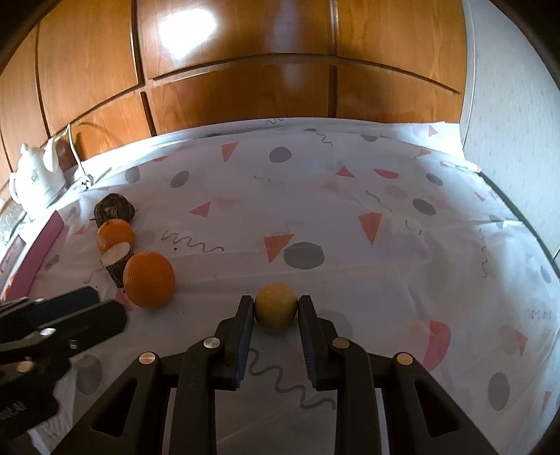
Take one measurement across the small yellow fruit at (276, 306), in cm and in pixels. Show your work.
Physical size ≈ 2.8 cm
Opposite edges: (276, 282), (276, 332)
Size in the image = 332 - 282 = 50 px
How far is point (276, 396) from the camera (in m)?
0.091
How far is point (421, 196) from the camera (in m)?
0.218
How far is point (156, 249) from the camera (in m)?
0.174
